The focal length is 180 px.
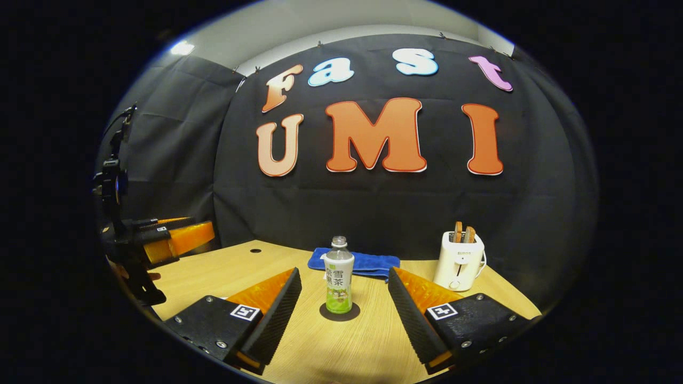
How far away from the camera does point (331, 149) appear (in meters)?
0.635

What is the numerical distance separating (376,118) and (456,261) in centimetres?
57.6

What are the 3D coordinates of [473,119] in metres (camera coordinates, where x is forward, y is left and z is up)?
(0.422, -0.475, 0.319)

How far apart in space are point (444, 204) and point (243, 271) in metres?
0.731

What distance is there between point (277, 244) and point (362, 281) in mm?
507

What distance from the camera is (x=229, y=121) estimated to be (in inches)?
35.67

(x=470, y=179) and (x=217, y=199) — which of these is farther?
(x=217, y=199)

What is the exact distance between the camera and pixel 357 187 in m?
0.610

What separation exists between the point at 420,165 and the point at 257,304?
574 millimetres

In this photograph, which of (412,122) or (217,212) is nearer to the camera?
(412,122)

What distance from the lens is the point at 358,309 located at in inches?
12.21

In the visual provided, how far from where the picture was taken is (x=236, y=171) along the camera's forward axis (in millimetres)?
849

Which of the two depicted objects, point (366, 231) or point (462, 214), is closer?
point (462, 214)

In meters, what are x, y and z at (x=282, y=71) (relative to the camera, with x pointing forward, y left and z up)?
(0.780, 0.397, 0.929)

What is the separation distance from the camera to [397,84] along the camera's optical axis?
529mm

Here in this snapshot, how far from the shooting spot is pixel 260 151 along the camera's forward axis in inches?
30.58

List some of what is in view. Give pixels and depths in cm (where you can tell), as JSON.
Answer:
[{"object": "dark round coaster", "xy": [340, 317], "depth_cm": 28.3}, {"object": "folded blue towel", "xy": [359, 263], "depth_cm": 51.9}, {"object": "water bottle", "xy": [338, 282]}, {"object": "white toaster", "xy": [459, 261], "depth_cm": 31.3}, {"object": "wooden table", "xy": [341, 352]}]

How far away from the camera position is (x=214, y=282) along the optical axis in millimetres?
346
